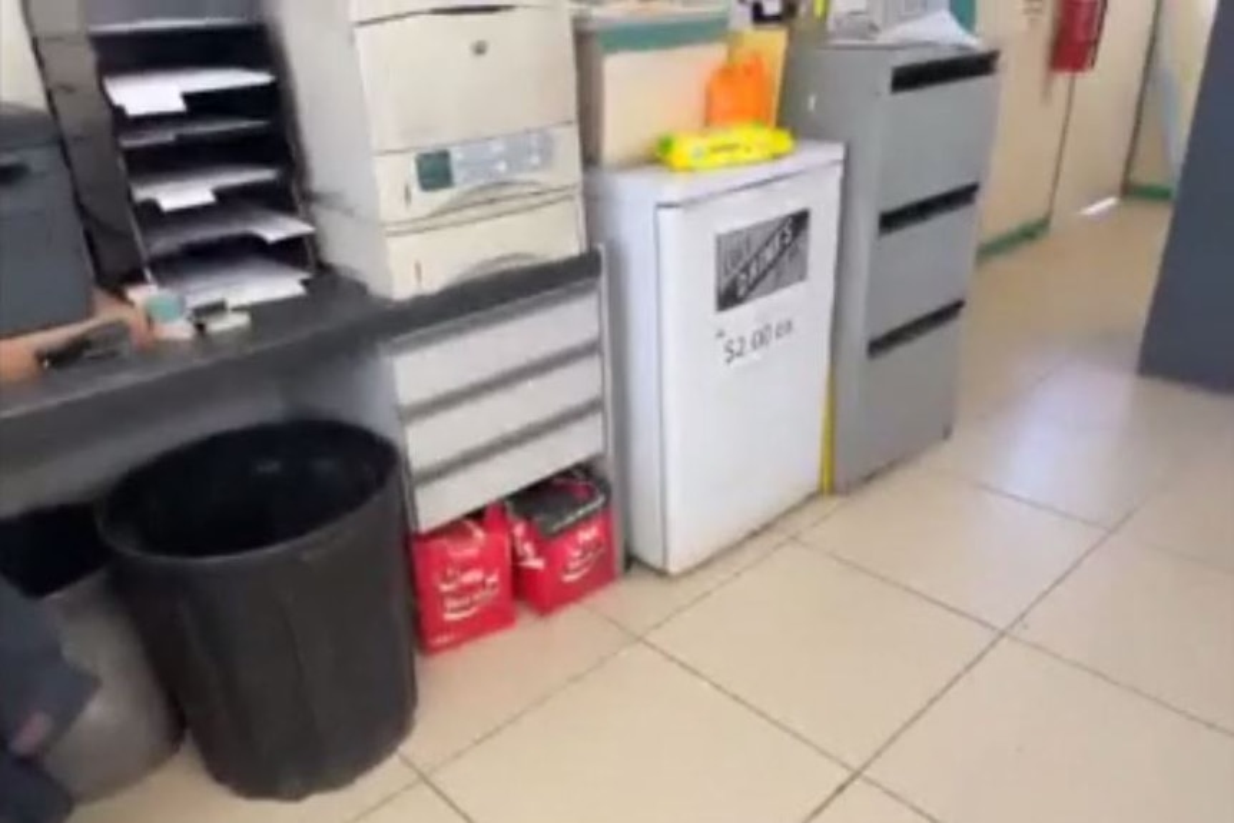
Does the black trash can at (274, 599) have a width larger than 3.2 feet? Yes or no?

no

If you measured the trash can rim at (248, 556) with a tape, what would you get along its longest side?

around 1.5 feet

